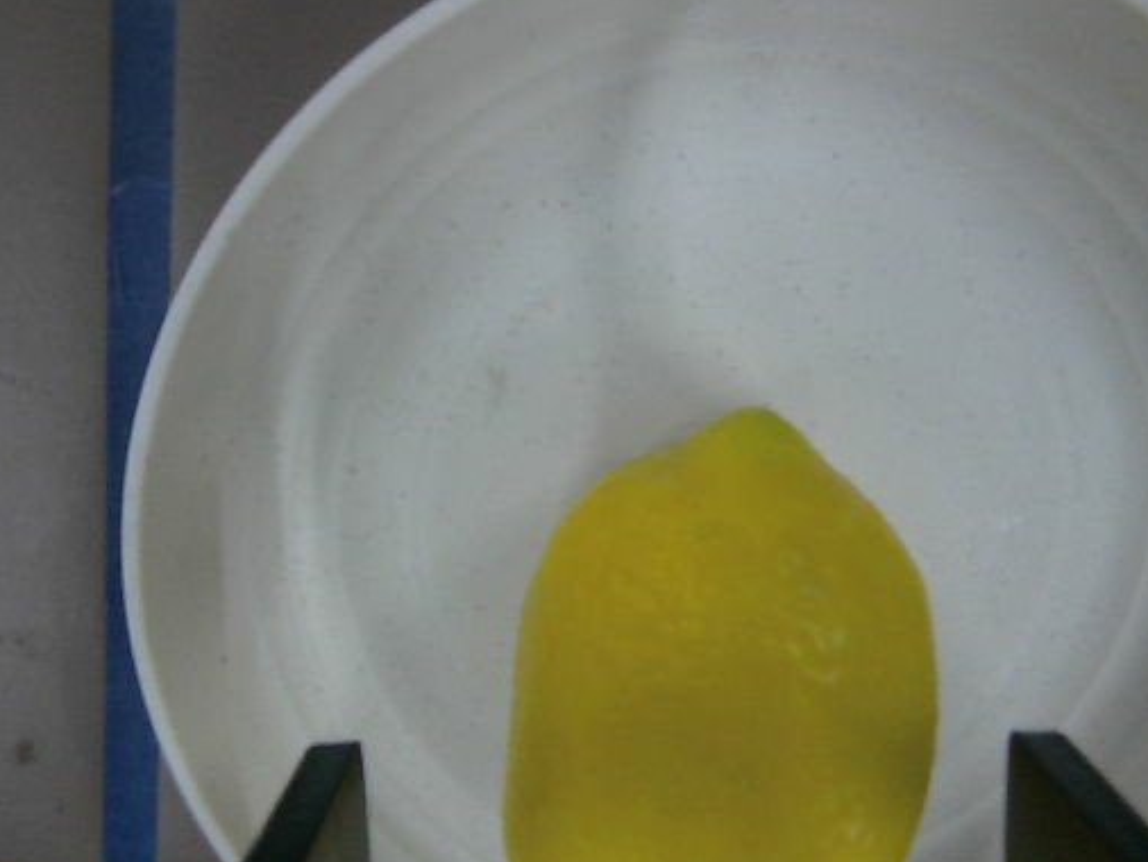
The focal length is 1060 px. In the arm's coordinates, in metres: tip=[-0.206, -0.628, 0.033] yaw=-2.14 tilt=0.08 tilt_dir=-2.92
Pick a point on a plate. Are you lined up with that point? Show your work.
Plate: pixel (872, 166)
Where the gripper would land: (678, 760)
Offset right in the picture ≈ 0.036 m
Offset up in the picture ≈ 0.088 m
Picture right, in the arm's axes = (cos(yaw), sin(yaw)) = (cos(-2.14), sin(-2.14)) = (-0.539, -0.842)
Picture up, in the arm's axes = (-sin(yaw), cos(yaw)) = (0.842, -0.539)
Move = offset right · picture right + offset up · picture up = 0.036 · (-0.539, -0.842) + 0.088 · (0.842, -0.539) = (0.055, -0.078) m
New position = tip + move = (-0.206, -0.628) + (0.055, -0.078) = (-0.151, -0.706) m
Distance to move = √(0.055² + (-0.078)²) = 0.095 m
Lined up (within 0.02 m)? 0.095 ≥ 0.02, so no
